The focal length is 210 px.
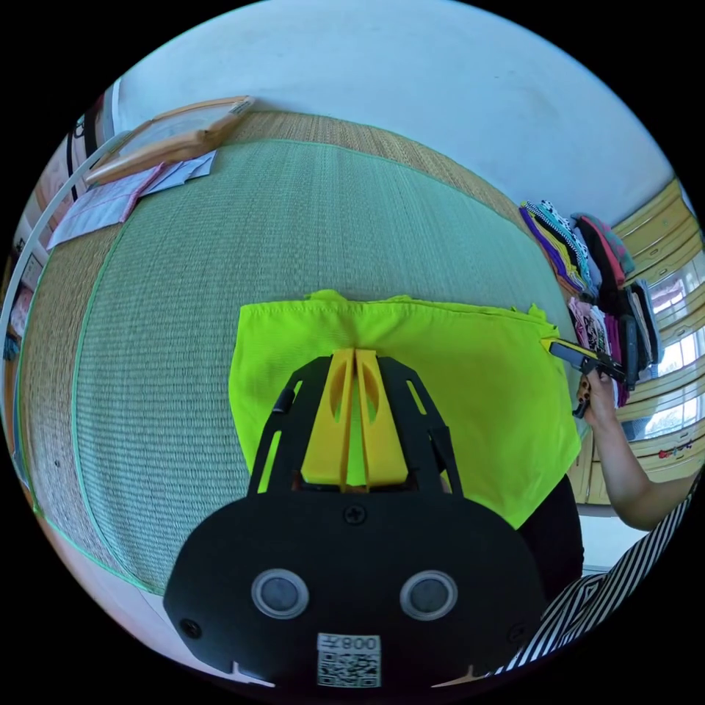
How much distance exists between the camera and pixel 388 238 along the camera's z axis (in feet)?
1.03

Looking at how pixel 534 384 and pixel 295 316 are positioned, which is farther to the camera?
pixel 534 384

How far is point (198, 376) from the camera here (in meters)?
0.19

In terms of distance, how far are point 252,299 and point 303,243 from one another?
115 mm

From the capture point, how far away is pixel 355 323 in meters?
0.22

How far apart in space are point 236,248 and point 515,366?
488mm

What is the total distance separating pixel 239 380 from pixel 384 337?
161 millimetres

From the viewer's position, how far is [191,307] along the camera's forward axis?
205mm

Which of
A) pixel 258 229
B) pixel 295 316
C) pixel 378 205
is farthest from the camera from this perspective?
pixel 378 205

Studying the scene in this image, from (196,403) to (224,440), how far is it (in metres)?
0.05

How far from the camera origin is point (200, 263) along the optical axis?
0.22 m

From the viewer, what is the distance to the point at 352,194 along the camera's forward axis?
325 mm

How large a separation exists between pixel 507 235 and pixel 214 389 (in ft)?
2.68

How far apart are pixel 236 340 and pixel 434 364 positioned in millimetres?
242

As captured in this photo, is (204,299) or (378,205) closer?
(204,299)

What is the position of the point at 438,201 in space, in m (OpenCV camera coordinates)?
(0.203, -0.389, 0.399)

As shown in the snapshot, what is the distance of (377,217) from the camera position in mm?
322

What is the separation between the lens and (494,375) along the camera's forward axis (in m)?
0.28

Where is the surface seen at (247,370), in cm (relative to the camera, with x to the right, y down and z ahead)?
(-11.2, 1.2, 19.1)

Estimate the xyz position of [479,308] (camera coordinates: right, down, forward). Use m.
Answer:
(0.204, -0.083, 0.301)

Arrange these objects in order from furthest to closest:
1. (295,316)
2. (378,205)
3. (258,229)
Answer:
1. (378,205)
2. (258,229)
3. (295,316)

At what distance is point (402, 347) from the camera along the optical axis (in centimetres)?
23.5

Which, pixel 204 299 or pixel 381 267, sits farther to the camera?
pixel 381 267
